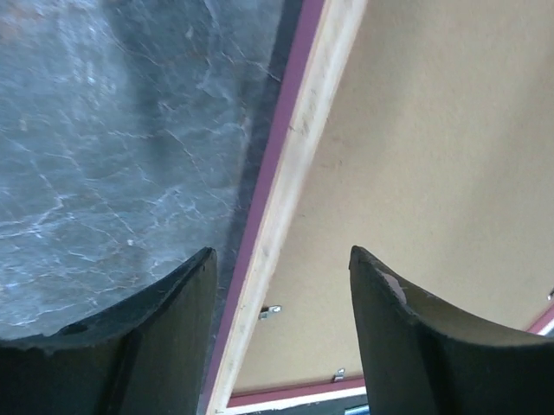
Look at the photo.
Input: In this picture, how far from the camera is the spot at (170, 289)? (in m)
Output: Measured from the camera, the spot at (170, 289) is 0.099 meters away.
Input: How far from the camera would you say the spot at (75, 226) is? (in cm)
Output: The camera is separated from the spot at (75, 226) by 17.7 centimeters.
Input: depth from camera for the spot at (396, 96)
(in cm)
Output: Relative to the camera, the spot at (396, 96) sits at a depth of 17.3 centimeters.
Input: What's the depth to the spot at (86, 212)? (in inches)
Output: In this image, the depth of the spot at (86, 212) is roughly 6.8 inches.
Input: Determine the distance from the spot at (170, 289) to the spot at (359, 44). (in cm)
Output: The straight-line distance between the spot at (170, 289) and the spot at (359, 44) is 12.2 centimeters.
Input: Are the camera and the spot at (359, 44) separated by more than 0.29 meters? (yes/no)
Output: No.
